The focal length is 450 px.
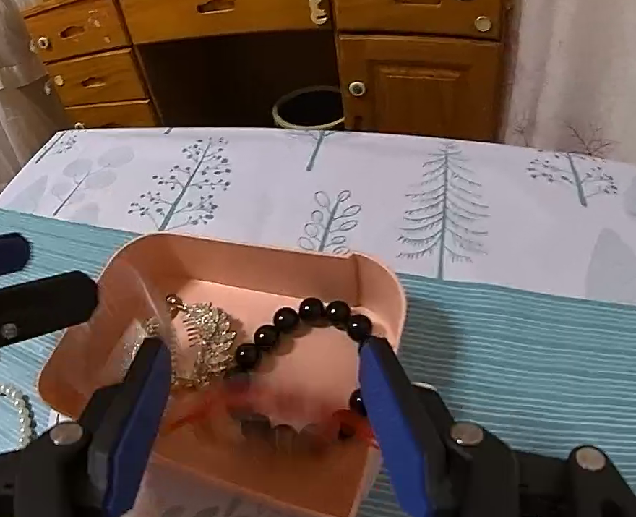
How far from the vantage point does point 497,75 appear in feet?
2.577

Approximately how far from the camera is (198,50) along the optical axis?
3.700 ft

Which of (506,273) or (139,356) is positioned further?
(506,273)

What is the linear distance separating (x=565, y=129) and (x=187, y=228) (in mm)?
489

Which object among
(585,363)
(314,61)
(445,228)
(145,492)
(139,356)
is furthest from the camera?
(314,61)

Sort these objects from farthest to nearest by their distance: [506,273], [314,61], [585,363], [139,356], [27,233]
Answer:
[314,61] → [27,233] → [506,273] → [585,363] → [139,356]

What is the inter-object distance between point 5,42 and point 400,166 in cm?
122.7

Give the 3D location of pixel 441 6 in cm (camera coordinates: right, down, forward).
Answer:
(24.3, -46.1, 70.8)

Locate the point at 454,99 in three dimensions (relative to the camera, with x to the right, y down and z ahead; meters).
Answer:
(0.292, -0.323, 0.851)

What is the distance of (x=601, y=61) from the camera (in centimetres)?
41.0

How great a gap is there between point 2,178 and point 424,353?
5.084 ft

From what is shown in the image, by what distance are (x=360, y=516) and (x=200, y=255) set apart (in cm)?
17.7

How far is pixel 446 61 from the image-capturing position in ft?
2.598

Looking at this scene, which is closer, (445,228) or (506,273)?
(506,273)

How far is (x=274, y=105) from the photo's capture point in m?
1.232

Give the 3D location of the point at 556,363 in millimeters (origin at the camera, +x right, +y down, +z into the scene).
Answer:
(139, 61, 225)

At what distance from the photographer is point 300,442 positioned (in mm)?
213

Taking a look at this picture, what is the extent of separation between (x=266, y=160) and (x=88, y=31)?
86.3 cm

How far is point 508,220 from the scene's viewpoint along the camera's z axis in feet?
0.975

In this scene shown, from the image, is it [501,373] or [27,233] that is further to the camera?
[27,233]

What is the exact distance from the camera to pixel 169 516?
19.2 cm

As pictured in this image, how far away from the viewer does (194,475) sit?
0.168 metres

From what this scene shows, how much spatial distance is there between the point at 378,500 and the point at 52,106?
54.50 inches
